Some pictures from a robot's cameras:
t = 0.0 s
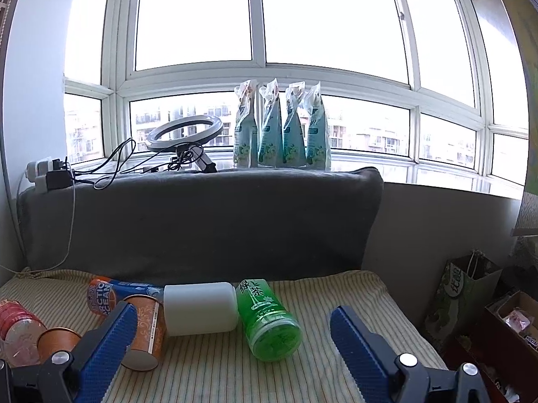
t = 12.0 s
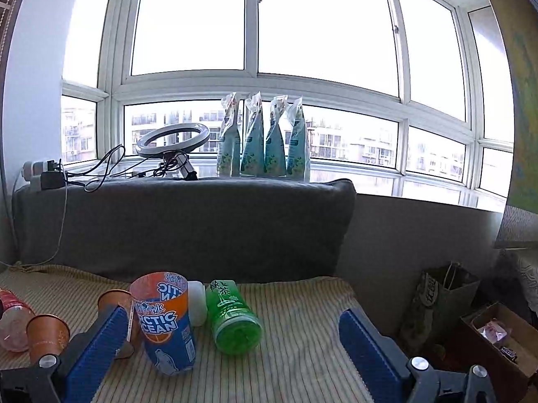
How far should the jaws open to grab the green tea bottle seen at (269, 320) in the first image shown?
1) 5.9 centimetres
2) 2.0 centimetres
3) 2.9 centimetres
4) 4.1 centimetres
1
